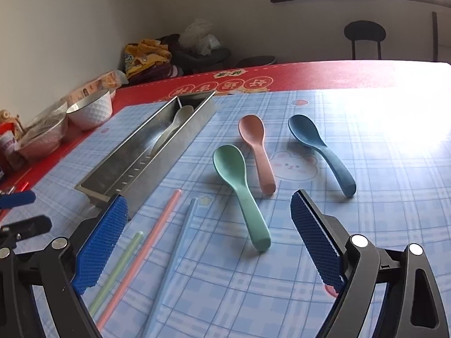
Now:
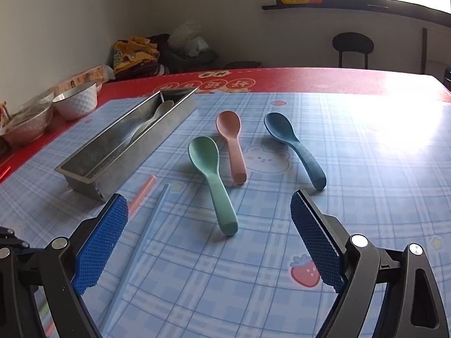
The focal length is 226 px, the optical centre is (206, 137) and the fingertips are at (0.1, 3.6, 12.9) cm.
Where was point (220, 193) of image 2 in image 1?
[250, 206]
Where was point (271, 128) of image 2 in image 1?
[296, 132]
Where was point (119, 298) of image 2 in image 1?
[154, 320]
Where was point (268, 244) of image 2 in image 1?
[302, 257]
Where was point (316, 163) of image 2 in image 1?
[345, 168]
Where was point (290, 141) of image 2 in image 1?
[316, 146]
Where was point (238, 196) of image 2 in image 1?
[268, 207]
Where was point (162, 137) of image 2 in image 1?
[183, 145]
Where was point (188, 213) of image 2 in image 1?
[218, 228]
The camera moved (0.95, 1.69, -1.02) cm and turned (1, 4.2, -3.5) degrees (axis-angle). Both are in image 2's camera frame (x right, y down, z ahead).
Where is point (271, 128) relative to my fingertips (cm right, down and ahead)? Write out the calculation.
Match in image 1: (296, 132)
Lens distortion: small
Without the rotation = (296, 132) rotated by (-1, -4.2, 3.5) degrees = (277, 141)
Disparity in y = 141 - 128 = 13 px
Pixels from centre = 141 - 137 = 4 px
Depth = (focal length * move down - pixels from centre * move ahead) / disparity = (226 * 1.69 - 4 * (-1.02)) / 13 = (381.94 - (-4.08)) / 13 = 386.02 / 13 = 29.7 cm
Right of the camera ~ 8.8 cm
Down from the camera ~ -1.2 cm
Offset = (right, down, depth) - fingertips = (8.8, -1.2, 29.7) - (0.1, 3.6, 12.9) = (8.7, -4.8, 16.8) cm
Would the fingertips close on that exact spot? no
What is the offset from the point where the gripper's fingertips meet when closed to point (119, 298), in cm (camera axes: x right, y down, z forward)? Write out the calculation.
Match in image 1: (154, 320)
Lens distortion: too large to triangulate
Depth ~ 13.8 cm
Right of the camera ~ -7.1 cm
Down from the camera ~ 13.1 cm
Offset = (right, down, depth) - fingertips = (-7.1, 13.1, 13.8) - (0.1, 3.6, 12.9) = (-7.2, 9.5, 0.9) cm
Would the fingertips close on that exact spot? no
